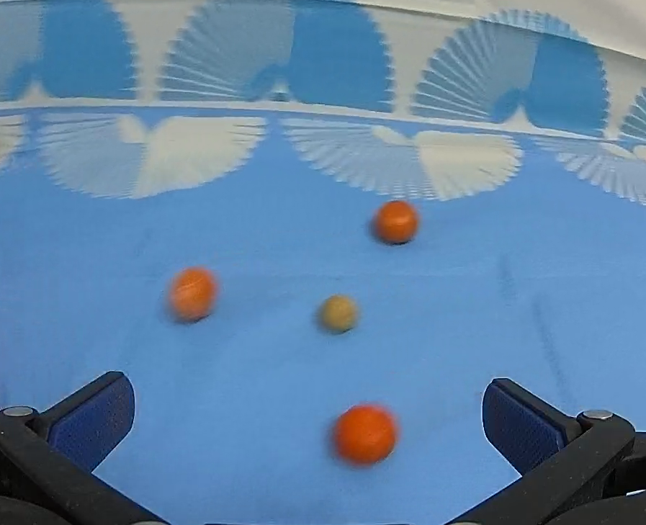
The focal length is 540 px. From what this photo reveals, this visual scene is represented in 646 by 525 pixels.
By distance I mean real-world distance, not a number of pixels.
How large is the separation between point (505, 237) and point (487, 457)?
0.235 m

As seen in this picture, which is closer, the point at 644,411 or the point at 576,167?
the point at 644,411

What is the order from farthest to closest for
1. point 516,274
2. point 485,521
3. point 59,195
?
point 59,195 > point 516,274 > point 485,521

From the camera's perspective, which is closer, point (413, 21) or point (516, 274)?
point (516, 274)

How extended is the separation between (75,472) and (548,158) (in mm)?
628

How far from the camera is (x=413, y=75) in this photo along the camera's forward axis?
61.9 cm

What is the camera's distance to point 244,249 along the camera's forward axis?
460 mm

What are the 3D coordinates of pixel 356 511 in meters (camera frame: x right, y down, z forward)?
(0.019, 0.140, 0.279)

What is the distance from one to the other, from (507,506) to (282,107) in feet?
1.998

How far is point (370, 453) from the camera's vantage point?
294 mm

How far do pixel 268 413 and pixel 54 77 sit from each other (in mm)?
504

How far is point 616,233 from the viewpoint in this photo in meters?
0.487

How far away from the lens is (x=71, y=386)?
339 millimetres

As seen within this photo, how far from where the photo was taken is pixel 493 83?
2.050 ft

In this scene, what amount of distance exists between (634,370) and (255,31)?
52.5cm

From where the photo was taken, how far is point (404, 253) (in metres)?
0.457

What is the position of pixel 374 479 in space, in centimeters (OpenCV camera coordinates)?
(3.0, 12.6, 29.5)

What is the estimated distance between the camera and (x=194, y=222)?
488mm

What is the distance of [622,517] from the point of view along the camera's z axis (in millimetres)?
57

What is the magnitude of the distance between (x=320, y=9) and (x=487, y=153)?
0.256 metres

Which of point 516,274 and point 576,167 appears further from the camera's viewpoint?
point 576,167

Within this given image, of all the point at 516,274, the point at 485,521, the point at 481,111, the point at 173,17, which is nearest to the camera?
the point at 485,521

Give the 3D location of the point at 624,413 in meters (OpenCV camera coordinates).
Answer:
(0.210, 0.106, 0.324)
